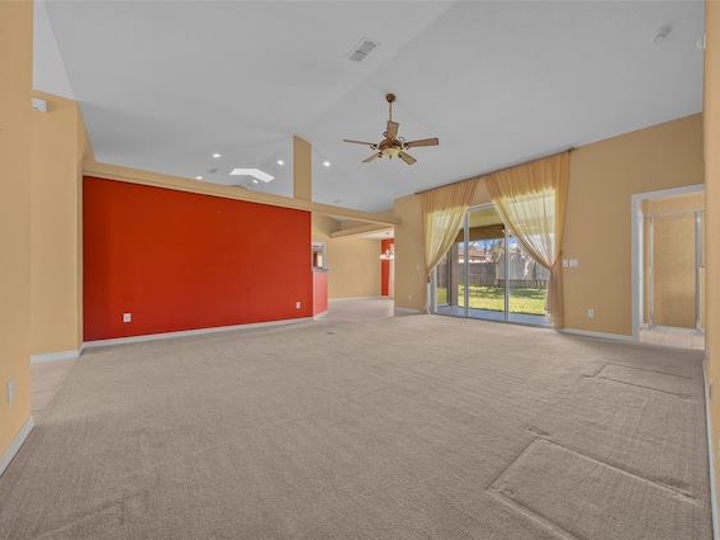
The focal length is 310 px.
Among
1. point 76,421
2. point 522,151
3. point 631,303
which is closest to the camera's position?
point 76,421

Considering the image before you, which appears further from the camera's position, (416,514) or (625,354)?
(625,354)

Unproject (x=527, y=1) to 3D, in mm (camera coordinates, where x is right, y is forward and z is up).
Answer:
(1767, 3123, 2805)

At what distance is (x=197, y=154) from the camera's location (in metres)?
6.86

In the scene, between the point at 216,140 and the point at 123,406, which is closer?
the point at 123,406

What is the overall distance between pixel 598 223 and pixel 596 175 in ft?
2.51

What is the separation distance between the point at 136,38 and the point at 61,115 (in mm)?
1458

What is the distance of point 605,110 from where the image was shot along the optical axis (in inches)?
162

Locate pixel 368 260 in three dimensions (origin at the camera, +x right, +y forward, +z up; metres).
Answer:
(0.41, 13.47, 0.40)

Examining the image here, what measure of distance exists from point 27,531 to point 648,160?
262 inches

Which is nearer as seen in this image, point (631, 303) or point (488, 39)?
point (488, 39)

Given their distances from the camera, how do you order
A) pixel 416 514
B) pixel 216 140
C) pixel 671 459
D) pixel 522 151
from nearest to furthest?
pixel 416 514
pixel 671 459
pixel 522 151
pixel 216 140

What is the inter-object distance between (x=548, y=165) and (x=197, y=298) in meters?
6.43

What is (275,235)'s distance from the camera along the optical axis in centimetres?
625

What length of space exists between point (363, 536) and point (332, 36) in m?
4.68

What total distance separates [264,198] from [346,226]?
245 inches

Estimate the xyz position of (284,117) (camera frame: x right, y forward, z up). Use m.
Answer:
(-1.36, 5.72, 2.78)

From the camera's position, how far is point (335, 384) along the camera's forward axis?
9.07 feet

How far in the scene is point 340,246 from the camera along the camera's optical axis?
41.1 ft

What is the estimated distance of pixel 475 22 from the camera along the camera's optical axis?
349 centimetres

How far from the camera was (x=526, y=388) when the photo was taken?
100.0 inches

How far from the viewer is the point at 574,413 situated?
2.07 m

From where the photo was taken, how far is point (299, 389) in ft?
8.78
